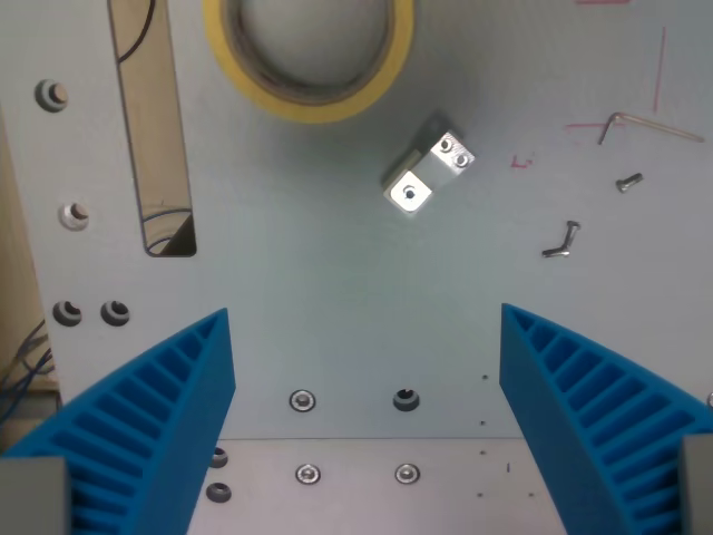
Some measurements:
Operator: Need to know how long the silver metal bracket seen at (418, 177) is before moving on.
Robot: around 5.1cm
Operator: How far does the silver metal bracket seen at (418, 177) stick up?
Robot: around 3.0cm
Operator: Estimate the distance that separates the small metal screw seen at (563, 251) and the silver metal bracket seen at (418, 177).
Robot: around 10.8cm
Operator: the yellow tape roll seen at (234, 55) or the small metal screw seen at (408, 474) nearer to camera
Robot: the yellow tape roll
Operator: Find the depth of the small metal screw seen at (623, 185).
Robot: around 39.7cm
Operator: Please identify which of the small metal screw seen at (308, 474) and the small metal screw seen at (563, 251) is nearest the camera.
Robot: the small metal screw seen at (563, 251)
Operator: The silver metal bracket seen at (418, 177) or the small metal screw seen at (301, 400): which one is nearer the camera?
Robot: the silver metal bracket
